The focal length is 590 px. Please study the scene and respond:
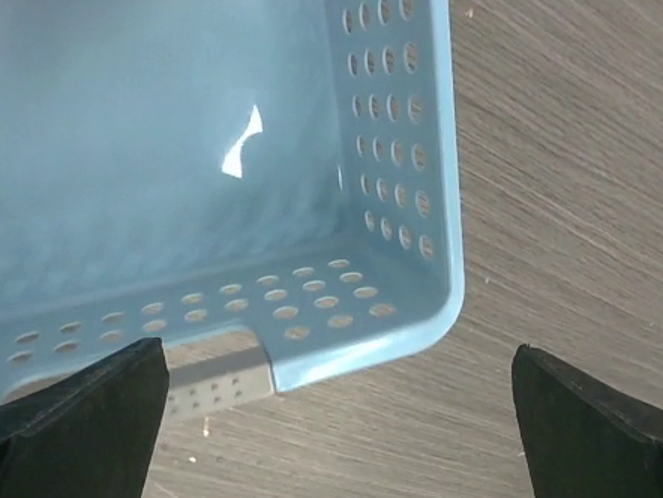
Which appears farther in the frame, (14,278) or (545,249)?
(545,249)

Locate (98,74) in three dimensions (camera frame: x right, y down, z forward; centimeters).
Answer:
(-8.4, -6.3, 21.6)

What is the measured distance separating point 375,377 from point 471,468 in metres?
0.086

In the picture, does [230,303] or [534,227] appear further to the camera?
[534,227]

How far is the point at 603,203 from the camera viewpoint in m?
0.294

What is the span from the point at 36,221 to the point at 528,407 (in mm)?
185

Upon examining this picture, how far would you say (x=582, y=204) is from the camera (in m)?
0.290

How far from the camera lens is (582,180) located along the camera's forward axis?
28.7cm

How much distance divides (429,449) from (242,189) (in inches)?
6.56

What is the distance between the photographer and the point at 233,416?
26.4 cm

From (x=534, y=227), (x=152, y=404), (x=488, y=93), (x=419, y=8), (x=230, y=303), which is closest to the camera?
(x=152, y=404)

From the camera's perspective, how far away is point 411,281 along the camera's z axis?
0.696 feet

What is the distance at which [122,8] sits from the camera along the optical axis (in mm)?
214

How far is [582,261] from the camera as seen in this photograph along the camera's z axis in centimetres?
29.9

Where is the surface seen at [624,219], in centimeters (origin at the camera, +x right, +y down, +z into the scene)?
(15.2, -1.5, 30.0)

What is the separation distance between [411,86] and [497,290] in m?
0.134

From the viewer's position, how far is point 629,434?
0.280 feet

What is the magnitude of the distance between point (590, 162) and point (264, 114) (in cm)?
16.1

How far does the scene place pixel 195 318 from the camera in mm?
213

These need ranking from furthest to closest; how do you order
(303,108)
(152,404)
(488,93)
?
(488,93)
(303,108)
(152,404)

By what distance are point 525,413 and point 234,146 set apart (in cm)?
15.4

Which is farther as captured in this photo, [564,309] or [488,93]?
[564,309]

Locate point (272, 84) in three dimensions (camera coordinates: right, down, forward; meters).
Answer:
(-0.023, -0.064, 0.235)
